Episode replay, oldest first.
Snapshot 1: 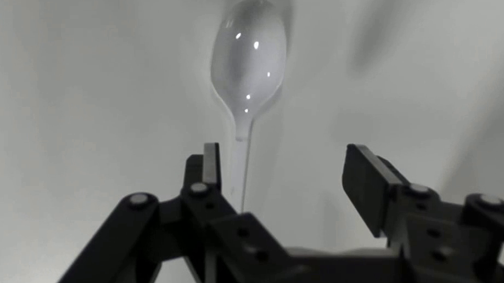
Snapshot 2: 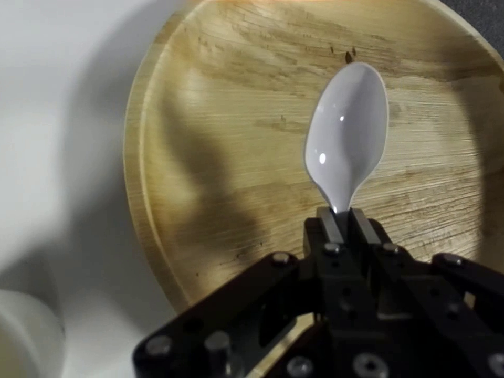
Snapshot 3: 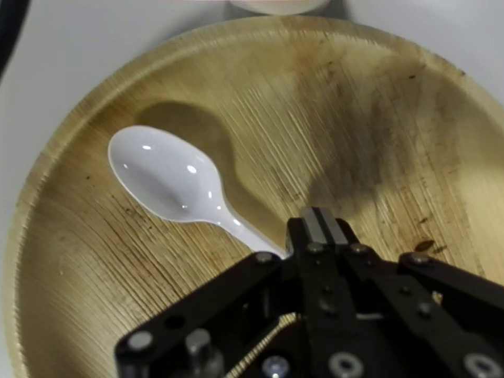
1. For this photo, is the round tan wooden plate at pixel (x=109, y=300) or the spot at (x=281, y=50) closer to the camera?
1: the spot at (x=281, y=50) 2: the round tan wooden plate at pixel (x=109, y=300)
1
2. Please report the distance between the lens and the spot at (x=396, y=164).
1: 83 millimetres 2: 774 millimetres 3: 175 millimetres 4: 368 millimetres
3
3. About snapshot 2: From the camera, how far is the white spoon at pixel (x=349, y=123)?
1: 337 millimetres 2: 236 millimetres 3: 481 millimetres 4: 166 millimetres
4
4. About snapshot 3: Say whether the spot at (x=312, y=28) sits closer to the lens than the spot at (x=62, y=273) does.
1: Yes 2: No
1
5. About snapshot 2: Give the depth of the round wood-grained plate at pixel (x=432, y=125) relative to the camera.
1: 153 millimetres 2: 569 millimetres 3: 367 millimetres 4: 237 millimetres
4
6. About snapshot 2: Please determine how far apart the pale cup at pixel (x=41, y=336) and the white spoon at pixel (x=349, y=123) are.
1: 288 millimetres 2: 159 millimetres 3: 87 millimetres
2
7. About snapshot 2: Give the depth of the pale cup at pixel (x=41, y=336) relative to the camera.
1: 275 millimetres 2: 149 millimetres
2
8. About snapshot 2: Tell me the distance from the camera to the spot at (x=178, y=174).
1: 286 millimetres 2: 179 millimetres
2
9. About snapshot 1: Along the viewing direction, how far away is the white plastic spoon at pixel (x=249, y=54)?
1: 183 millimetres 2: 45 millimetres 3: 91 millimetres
1
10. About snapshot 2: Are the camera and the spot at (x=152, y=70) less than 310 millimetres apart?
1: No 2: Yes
2
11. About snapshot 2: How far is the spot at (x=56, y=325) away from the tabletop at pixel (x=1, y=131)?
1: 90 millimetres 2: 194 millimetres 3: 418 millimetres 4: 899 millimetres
1
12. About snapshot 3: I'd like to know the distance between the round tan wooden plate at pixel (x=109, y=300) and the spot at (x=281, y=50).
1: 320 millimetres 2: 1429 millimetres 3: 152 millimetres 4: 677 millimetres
3
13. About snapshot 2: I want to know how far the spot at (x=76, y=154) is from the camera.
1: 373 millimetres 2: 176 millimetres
2
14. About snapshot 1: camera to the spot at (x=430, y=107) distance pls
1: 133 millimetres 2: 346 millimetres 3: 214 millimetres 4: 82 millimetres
3
